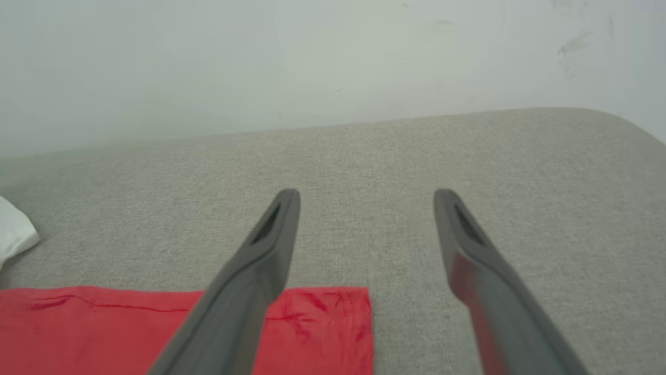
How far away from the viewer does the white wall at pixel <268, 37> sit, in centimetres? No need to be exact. 50
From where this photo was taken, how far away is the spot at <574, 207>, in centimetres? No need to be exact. 24
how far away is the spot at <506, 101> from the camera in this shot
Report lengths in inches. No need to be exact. 21
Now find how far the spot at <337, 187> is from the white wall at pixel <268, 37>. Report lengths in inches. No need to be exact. 13
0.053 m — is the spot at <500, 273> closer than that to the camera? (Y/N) N.
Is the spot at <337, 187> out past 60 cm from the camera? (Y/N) N.
